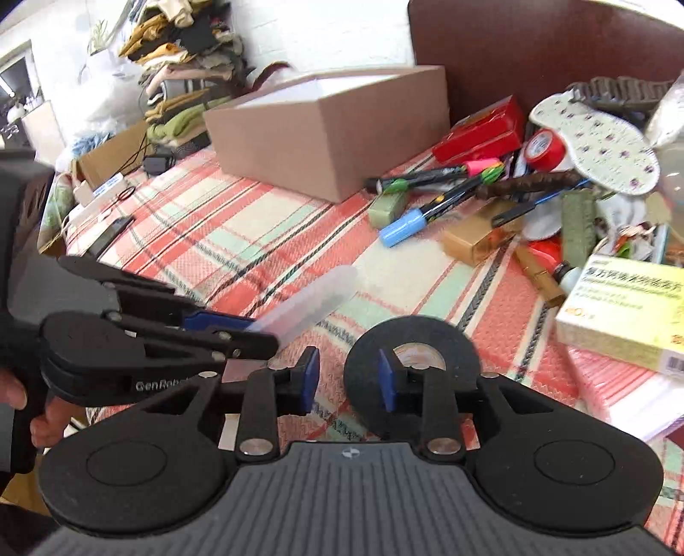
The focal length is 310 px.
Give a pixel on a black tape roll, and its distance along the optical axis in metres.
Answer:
[452, 342], 0.178 metres

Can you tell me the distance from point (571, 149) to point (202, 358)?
33.1cm

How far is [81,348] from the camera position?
0.286 feet

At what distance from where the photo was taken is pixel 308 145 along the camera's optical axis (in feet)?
1.04

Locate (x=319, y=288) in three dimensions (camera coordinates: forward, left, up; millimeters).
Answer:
(229, 23, -8)

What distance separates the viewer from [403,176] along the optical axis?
302 mm

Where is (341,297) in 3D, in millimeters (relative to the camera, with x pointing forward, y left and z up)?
(241, 8, -16)

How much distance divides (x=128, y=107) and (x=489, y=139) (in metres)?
1.22

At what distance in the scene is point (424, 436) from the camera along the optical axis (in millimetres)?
61

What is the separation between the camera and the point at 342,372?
0.643 feet

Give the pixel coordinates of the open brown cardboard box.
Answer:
[334, 124]

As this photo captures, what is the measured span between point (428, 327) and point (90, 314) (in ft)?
0.61

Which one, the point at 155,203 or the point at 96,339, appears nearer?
the point at 96,339

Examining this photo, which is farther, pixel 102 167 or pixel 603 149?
pixel 102 167

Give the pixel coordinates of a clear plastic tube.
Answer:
[311,299]

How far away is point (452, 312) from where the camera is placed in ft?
0.71

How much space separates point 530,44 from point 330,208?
0.36m

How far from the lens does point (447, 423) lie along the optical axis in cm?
6.5

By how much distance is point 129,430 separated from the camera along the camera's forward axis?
51 mm
